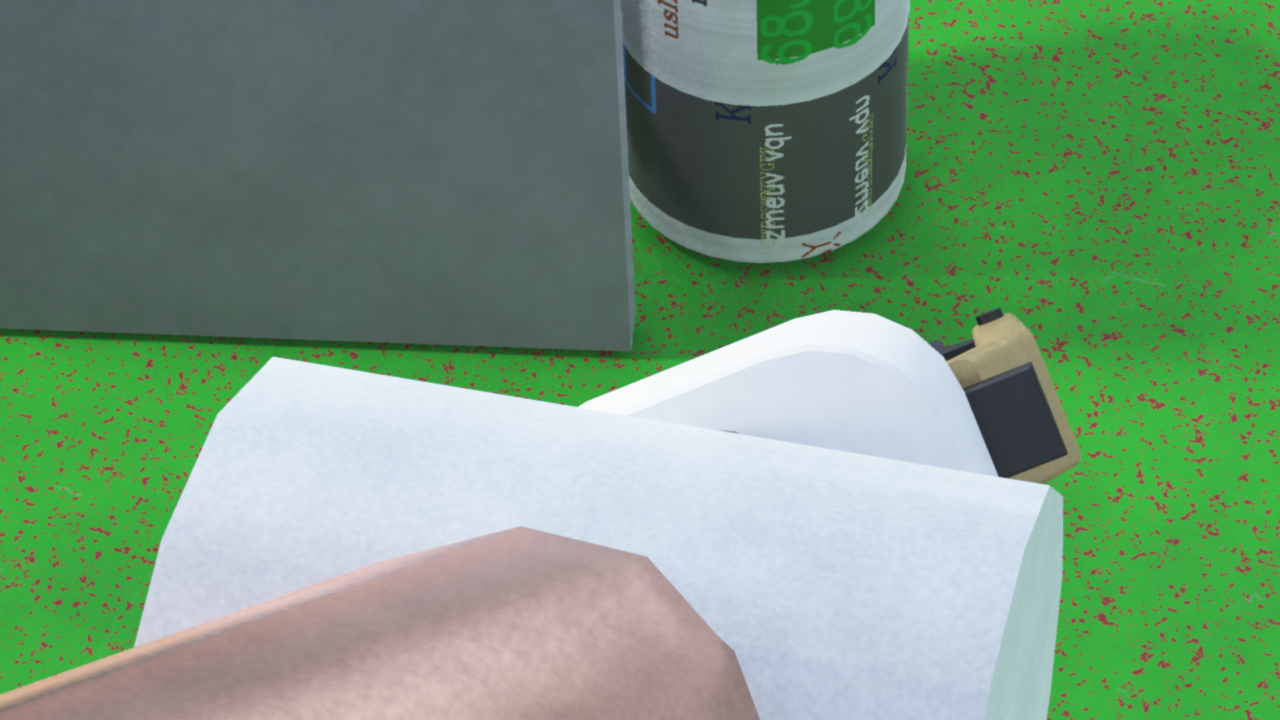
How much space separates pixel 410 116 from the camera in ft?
3.095

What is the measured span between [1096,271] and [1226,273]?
34mm

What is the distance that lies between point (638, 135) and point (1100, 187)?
0.127 meters

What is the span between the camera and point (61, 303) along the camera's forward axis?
1.000m

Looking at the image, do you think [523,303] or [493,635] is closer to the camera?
[493,635]

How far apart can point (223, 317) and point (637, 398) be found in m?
0.462

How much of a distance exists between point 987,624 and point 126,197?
2.060 feet

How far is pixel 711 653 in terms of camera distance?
1.188 feet

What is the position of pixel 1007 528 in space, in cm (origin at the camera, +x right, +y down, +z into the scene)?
(3.6, 1.6, 37.8)

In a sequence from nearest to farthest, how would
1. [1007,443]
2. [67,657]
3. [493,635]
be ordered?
[493,635]
[1007,443]
[67,657]

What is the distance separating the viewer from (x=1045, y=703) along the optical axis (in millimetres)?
425

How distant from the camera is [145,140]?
956mm

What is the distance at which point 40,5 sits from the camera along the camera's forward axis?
3.043 feet

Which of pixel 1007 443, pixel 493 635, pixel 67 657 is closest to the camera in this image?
pixel 493 635

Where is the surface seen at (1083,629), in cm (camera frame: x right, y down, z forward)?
(10.6, 6.4, 93.0)

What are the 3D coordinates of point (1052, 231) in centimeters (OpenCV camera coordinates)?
(10.8, -3.4, 102.5)

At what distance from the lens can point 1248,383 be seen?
98.5 cm

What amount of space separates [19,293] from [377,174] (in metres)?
0.107

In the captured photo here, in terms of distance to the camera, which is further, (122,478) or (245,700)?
(122,478)

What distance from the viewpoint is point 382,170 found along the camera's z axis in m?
0.957

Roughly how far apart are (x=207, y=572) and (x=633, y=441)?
0.149 feet

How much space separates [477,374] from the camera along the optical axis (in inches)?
39.21
